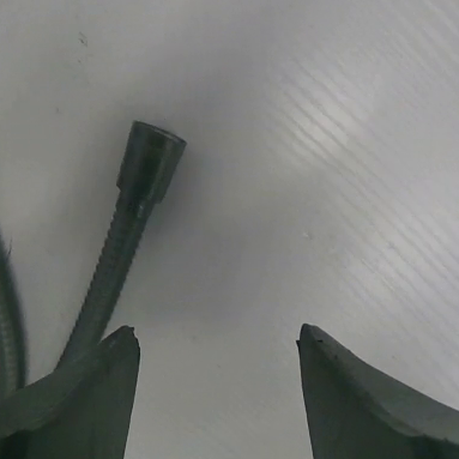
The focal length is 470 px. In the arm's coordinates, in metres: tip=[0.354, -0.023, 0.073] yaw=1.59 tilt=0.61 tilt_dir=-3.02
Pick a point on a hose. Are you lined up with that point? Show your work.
Hose: at (153, 150)
Spot straight below the gripper: (230, 283)
Offset right in the picture ≈ -0.027 m
Offset up in the picture ≈ 0.058 m
Picture right, in the arm's axes = (cos(yaw), sin(yaw)) = (cos(1.59), sin(1.59)) = (-0.019, 1.000)
Picture up, in the arm's axes = (-sin(yaw), cos(yaw)) = (-1.000, -0.019)
Move = offset right × picture right + offset up × picture up = -0.027 × (-0.019, 1.000) + 0.058 × (-1.000, -0.019) = (-0.057, -0.028) m
Goal = tip + move = (0.354, -0.023) + (-0.057, -0.028) = (0.297, -0.051) m
Length of the move = √((-0.057)² + (-0.028)²) = 0.064 m
Lined up (within 0.02 m)? 0.064 ≥ 0.02, so no
